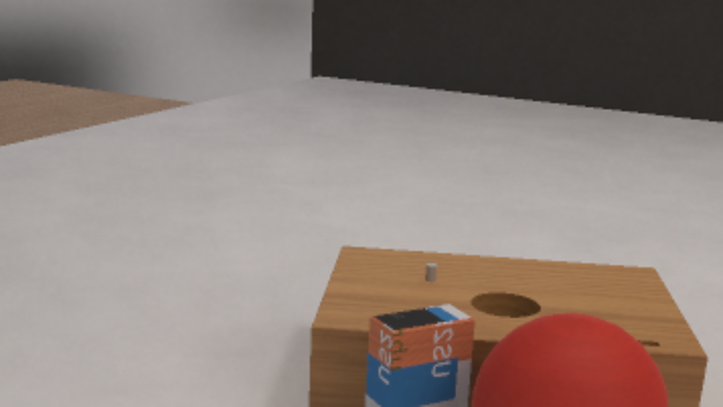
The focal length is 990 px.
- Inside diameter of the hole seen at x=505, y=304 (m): 0.027 m
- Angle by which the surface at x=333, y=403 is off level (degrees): 90 degrees
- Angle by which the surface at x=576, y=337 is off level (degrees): 18 degrees
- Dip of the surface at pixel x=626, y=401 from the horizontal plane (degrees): 62 degrees
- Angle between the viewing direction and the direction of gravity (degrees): 75 degrees
